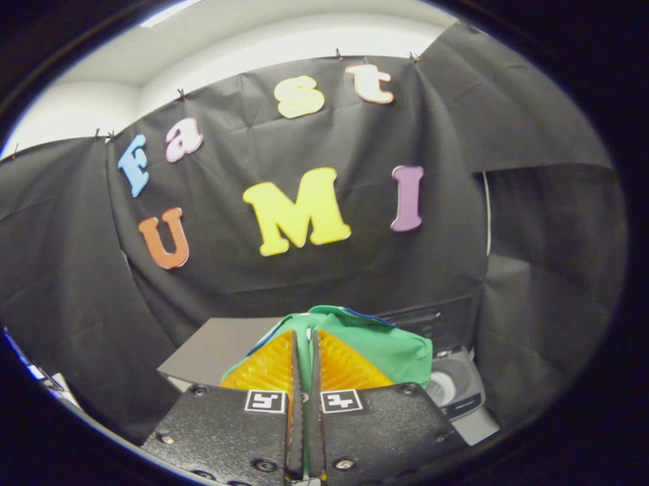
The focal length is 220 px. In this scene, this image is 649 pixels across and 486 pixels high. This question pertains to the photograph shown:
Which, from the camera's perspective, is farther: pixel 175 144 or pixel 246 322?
pixel 175 144

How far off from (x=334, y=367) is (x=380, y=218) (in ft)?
2.53

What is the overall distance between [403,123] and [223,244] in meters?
0.94

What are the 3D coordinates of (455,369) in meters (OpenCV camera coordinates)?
(0.400, 0.425, 0.441)

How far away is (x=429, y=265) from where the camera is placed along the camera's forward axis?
2.810 feet

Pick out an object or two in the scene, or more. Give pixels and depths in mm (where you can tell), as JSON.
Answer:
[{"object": "grey tabletop", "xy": [214, 347], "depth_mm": 430}, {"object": "washing machine", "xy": [456, 386]}, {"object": "green garment", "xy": [393, 347]}]

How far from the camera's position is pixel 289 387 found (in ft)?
0.24

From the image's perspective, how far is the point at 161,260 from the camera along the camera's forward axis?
847 mm

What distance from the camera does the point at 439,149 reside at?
2.365ft

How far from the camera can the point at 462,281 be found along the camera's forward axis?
2.646 ft

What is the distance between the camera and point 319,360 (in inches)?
3.87

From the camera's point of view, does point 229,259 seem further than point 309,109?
Yes

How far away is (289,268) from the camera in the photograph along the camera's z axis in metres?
0.85

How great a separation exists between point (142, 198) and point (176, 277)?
0.50 meters

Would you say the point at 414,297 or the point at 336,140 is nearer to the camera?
the point at 336,140

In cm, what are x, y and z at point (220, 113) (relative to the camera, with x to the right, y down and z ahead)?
(-43.1, -64.5, 68.4)

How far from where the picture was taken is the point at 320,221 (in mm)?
798

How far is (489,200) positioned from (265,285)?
3.370 ft
